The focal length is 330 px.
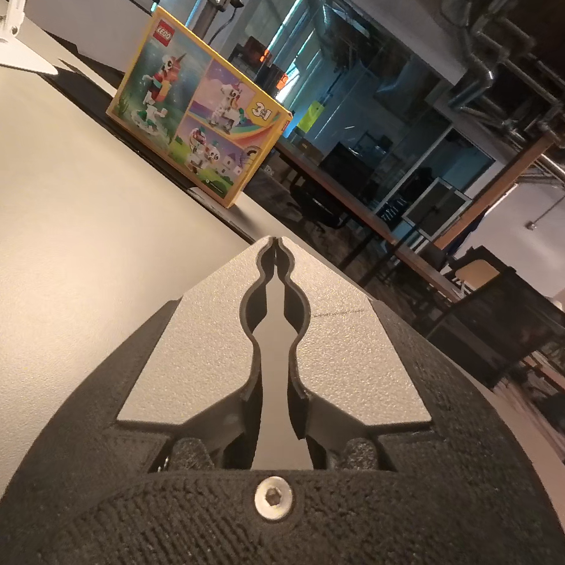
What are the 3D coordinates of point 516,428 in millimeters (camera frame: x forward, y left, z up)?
(521, -355, -218)

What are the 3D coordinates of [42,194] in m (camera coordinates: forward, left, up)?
(0.223, 0.166, 0.062)

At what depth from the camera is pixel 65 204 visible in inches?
9.12

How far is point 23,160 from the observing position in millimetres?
237

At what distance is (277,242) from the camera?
128 millimetres

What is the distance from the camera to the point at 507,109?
4.46 m

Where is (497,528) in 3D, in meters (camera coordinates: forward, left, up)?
(0.052, -0.032, -0.036)

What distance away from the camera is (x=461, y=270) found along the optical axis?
2.45 metres

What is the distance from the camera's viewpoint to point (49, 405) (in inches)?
5.27

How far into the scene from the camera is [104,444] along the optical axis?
0.06 meters

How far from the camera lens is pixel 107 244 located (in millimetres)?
229

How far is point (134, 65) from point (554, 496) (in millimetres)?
717

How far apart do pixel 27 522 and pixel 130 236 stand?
0.23 meters

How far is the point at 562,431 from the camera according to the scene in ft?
15.11
